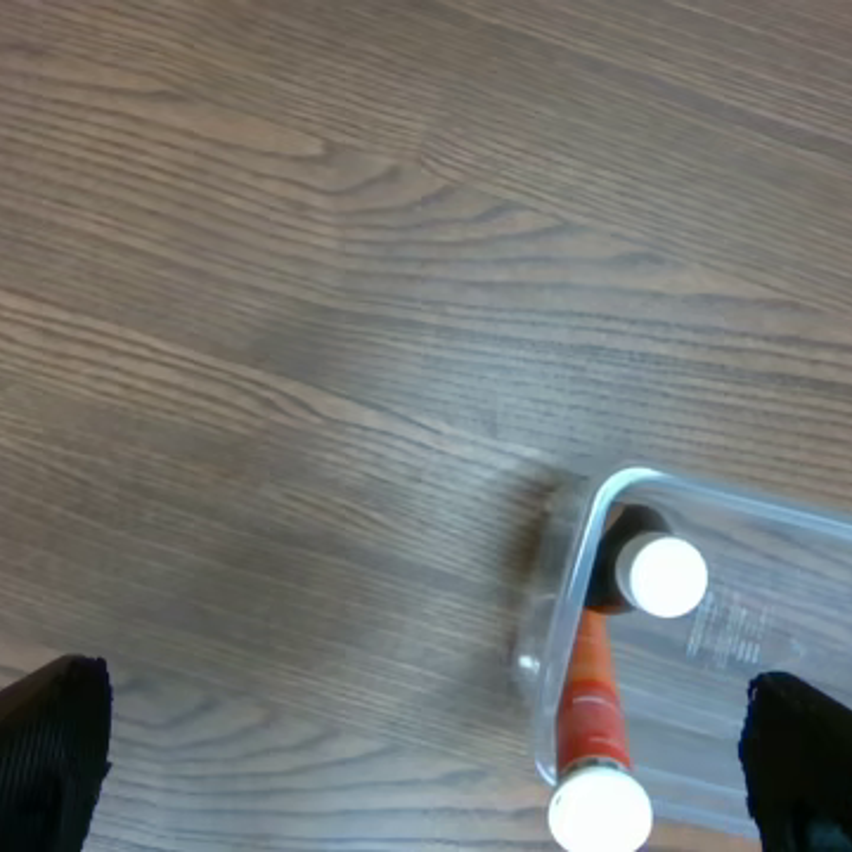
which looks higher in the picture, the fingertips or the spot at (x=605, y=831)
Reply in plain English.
The fingertips are higher in the picture.
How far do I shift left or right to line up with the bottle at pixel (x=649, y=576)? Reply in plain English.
The side-to-side move that centers the gripper on the bottle at pixel (x=649, y=576) is 3.3 in right.
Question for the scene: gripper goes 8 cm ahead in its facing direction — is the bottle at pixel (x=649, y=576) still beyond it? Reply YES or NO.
YES
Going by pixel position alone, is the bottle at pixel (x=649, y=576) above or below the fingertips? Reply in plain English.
The bottle at pixel (x=649, y=576) appears above the fingertips in the picture.
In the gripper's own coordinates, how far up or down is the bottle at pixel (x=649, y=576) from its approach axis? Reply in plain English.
The up/down offset of the bottle at pixel (x=649, y=576) from the tool axis, in gripper coordinates, is 4.0 in down.
